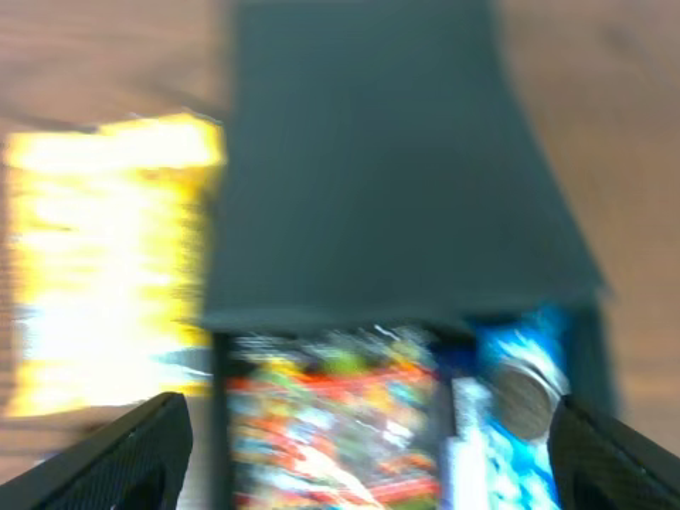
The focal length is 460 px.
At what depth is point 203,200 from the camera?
0.278 metres

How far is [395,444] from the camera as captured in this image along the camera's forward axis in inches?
10.26

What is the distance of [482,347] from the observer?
0.859ft

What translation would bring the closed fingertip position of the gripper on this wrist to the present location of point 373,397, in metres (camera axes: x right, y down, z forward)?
(0.015, 0.049, 0.171)

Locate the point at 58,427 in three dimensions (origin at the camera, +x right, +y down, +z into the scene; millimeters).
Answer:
(-167, 102, 281)

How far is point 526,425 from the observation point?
0.242 meters

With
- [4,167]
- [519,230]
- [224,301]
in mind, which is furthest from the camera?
[4,167]

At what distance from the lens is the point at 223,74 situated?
12.81 inches

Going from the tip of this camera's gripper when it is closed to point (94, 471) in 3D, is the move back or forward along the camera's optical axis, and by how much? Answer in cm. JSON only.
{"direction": "back", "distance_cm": 2.8}

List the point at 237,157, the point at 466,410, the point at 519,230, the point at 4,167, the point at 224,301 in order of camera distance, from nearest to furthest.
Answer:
the point at 224,301, the point at 519,230, the point at 466,410, the point at 237,157, the point at 4,167

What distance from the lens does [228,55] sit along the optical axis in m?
0.328

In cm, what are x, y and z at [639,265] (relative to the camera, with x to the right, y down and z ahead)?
(20.1, 0.7, 29.7)

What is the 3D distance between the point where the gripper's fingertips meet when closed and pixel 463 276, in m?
0.137

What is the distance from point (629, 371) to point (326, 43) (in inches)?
11.90

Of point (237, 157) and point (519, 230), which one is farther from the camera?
point (237, 157)

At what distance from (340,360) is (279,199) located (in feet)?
0.329

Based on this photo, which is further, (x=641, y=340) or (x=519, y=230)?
(x=641, y=340)

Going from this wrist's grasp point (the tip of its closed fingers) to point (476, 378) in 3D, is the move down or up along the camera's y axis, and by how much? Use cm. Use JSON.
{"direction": "down", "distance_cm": 3.8}

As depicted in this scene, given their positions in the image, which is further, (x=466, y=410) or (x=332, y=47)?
(x=332, y=47)

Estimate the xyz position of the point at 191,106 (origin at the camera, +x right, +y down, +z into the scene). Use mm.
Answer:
(-101, -102, 321)

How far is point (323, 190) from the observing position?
260 mm

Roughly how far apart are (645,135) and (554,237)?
0.155 metres

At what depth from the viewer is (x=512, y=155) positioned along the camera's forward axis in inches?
10.85

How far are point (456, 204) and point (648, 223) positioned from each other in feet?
0.514

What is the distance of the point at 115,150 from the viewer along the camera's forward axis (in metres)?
0.291

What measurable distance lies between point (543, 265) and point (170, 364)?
208 mm

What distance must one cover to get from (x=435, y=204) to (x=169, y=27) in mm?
235
